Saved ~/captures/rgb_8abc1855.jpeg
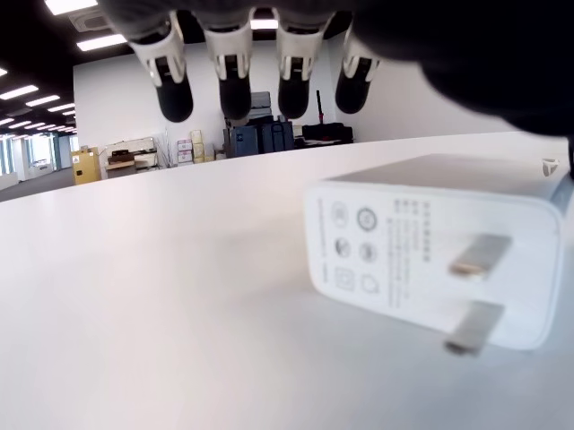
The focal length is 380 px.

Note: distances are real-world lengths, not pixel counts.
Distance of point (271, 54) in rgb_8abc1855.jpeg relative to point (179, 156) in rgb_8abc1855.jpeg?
Estimated: 2.49 m.
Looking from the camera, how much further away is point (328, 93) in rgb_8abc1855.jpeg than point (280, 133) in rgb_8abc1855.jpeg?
That's about 2.11 m.
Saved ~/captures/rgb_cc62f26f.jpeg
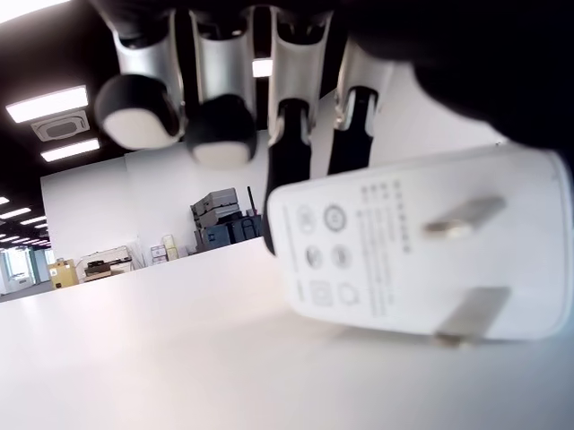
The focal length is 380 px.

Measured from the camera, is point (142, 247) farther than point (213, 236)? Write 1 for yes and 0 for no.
1
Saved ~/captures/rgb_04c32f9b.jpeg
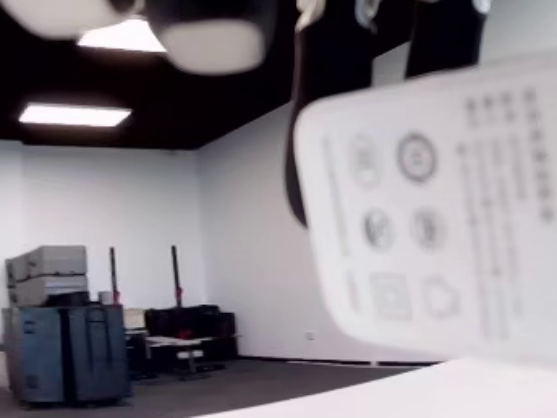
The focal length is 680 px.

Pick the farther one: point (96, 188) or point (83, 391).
Point (96, 188) sits farther back.
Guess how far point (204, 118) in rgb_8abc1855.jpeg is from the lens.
6.27 m from the camera.
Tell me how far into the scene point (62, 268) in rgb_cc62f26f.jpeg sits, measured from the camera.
Depth: 5.18 m.
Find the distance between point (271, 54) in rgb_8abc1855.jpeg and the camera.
It's roughly 6.35 m from the lens.
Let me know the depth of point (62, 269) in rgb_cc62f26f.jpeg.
5.18 m, roughly.
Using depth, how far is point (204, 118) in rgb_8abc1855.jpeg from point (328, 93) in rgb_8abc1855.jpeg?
Straight line: 2.38 m.
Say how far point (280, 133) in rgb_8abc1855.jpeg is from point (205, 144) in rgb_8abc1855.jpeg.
~2.18 m
